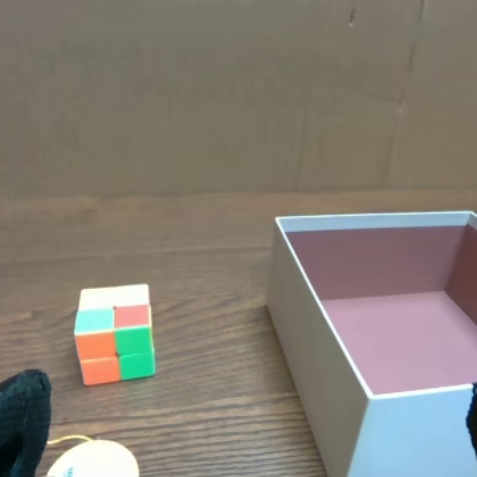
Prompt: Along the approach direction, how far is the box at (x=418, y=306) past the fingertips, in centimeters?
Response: 27 centimetres.

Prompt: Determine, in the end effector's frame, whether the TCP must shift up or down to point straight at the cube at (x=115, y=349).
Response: Down.

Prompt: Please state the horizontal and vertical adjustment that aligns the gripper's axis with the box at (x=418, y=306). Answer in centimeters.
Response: Right 15 centimetres, then down 17 centimetres.

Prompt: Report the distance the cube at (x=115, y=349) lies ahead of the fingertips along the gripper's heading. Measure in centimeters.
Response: 16 centimetres.

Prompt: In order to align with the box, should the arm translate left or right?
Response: Right.

